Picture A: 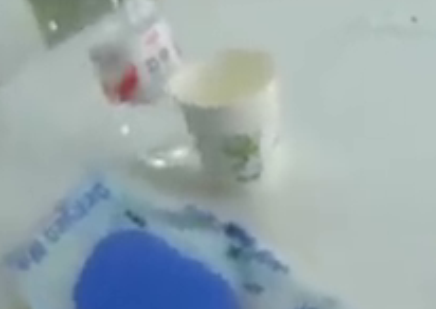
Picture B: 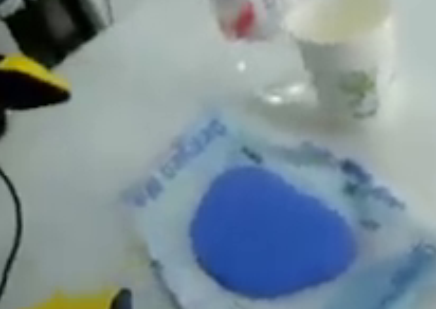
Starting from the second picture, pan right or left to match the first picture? right
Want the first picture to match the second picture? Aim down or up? down
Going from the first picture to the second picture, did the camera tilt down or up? down
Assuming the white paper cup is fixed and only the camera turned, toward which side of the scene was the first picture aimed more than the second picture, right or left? right
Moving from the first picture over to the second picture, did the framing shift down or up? down
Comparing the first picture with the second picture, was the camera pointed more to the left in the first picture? no
